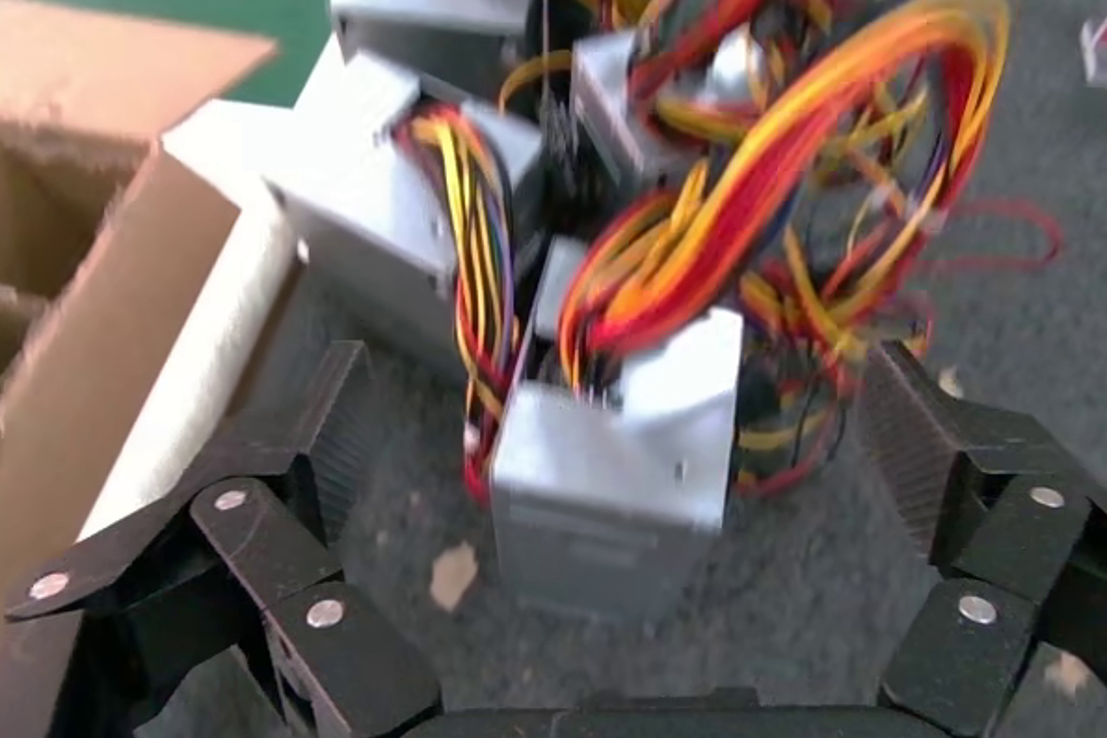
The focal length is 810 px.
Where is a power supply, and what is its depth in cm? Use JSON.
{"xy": [616, 460], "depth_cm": 22.9}
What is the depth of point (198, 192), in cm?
40.5
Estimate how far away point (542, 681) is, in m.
0.316
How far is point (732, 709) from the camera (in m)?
0.069
